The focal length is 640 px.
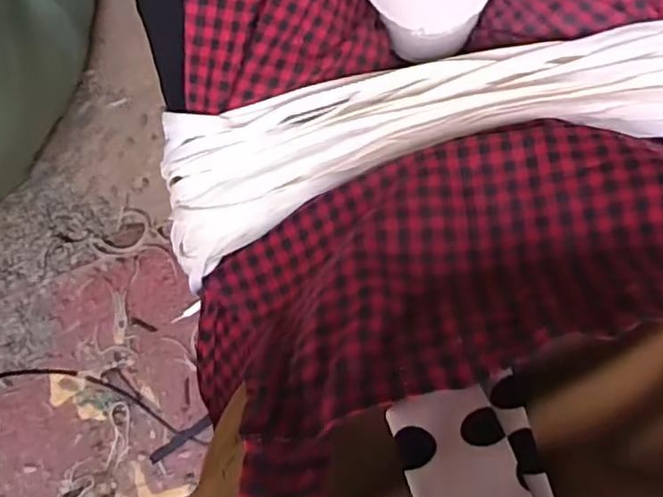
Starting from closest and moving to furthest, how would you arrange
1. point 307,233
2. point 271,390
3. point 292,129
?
point 271,390 → point 307,233 → point 292,129

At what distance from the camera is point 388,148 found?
345mm

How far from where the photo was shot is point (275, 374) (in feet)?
0.847

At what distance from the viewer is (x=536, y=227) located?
27.6 centimetres

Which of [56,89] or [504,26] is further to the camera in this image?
[56,89]

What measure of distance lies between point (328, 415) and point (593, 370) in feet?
0.295

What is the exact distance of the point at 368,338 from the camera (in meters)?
0.243

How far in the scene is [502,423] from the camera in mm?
202

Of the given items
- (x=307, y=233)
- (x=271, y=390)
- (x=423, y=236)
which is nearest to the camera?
(x=271, y=390)

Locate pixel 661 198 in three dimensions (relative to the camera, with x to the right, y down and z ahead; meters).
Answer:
(0.137, -0.021, 0.261)

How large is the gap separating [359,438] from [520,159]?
0.150 metres

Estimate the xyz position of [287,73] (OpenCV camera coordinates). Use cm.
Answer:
(-2.4, -9.6, 35.9)

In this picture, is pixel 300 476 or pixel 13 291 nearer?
pixel 300 476

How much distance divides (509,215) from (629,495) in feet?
0.435

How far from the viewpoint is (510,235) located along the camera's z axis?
0.279 metres

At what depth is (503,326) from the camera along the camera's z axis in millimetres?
233

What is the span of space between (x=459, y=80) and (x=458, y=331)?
0.165m

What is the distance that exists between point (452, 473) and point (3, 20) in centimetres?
61.2

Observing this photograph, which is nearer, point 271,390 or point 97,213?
point 271,390

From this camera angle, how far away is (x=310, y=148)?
359 millimetres

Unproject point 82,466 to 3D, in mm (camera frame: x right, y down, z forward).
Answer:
(-327, 287, 858)

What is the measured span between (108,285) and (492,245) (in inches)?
25.40

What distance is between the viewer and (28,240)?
835 millimetres
